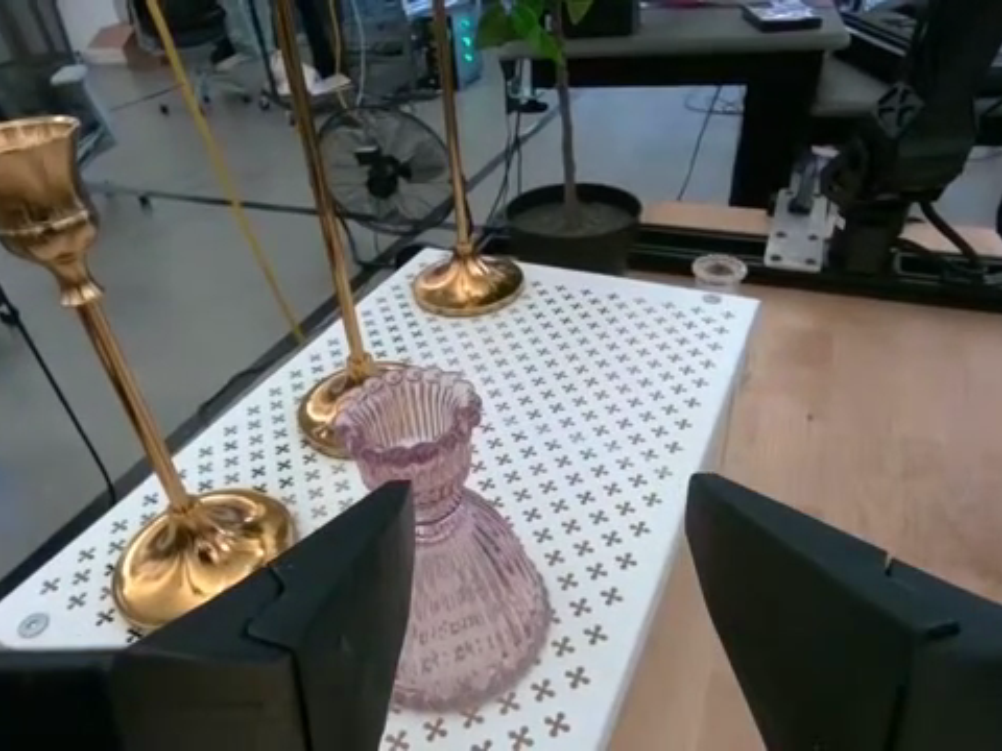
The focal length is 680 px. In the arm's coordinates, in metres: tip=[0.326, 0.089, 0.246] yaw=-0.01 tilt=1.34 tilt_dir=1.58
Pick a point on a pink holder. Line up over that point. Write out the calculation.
Pink holder: at (433, 547)
Going straight down, the gripper lands: below the image
Offset right in the image ~ -0.030 m
Offset up in the image ~ 0.053 m
Image right, in the arm's axes = (cos(yaw), sin(yaw)) = (cos(-0.01), sin(-0.01)) = (1.000, -0.010)
Image up, in the arm's axes = (-sin(yaw), cos(yaw)) = (0.010, 1.000)
Move = offset right * image right + offset up * image up = -0.030 * (1.000, -0.010) + 0.053 * (0.010, 1.000) = (-0.029, 0.053) m
Target = tip + move = (0.326, 0.089) + (-0.029, 0.053) = (0.297, 0.142) m
Distance to move = sqrt((-0.029)**2 + 0.053**2) = 0.060 m
Lined up before the move (within 0.02 m)? 0.060 >= 0.02, so no
